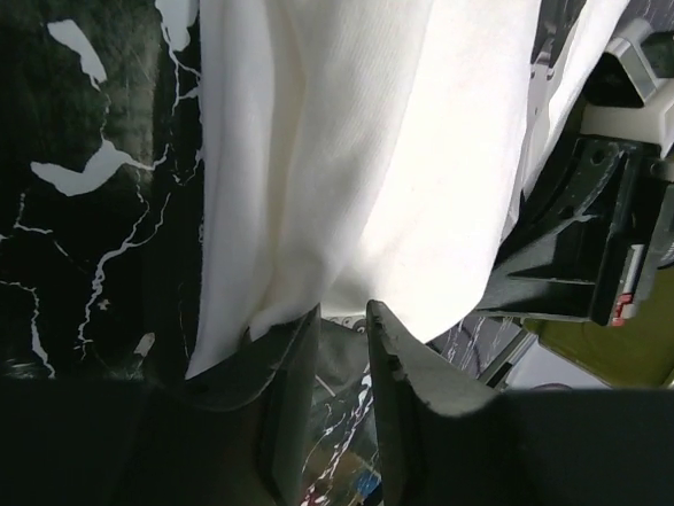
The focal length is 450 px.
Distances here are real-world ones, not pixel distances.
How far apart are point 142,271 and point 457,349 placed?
1.050 ft

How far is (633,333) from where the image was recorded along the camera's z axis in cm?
50.4

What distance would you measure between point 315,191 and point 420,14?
46 millimetres

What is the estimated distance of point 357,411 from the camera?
10.00 inches

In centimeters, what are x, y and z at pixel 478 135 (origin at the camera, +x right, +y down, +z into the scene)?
(4.8, -4.0, 15.1)

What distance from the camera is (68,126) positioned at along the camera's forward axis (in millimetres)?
77

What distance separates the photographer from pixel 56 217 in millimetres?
83

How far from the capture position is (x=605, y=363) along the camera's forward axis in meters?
0.53

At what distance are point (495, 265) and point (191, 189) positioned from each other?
0.19 metres

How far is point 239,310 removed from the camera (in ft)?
0.38

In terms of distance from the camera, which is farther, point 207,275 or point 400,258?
point 400,258

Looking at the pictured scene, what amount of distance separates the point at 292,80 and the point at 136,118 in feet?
0.11

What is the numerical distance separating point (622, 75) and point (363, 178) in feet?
0.66

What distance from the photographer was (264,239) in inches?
4.44

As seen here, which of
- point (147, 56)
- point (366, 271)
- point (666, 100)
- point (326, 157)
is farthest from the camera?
point (666, 100)

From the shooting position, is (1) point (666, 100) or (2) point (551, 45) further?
(1) point (666, 100)

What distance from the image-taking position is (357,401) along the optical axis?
24.7cm

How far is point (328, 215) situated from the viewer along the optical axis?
112mm

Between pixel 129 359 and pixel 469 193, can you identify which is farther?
pixel 469 193

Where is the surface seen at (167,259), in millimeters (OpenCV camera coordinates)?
(-40, 2, 106)

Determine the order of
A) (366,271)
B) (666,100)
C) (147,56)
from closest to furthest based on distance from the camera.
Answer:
(147,56)
(366,271)
(666,100)

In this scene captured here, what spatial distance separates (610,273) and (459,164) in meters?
0.15

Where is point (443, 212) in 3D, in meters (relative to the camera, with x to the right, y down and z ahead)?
(0.039, -0.015, 0.162)
